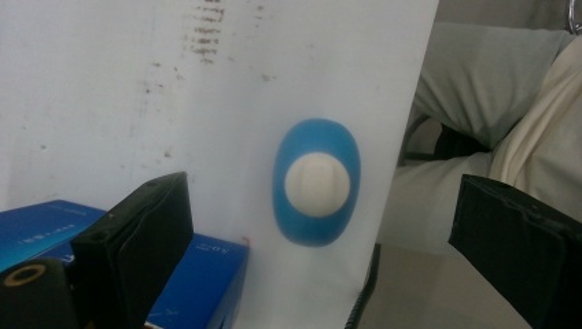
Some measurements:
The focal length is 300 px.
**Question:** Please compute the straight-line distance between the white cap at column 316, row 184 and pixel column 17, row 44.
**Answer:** ~41 cm

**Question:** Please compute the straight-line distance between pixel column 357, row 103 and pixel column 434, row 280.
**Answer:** ~89 cm

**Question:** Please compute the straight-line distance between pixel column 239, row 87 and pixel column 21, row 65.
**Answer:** ~26 cm

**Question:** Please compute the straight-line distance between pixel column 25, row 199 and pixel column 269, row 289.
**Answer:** ~32 cm

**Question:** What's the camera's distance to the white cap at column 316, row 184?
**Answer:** ~15 cm

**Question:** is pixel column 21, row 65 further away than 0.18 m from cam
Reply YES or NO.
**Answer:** YES

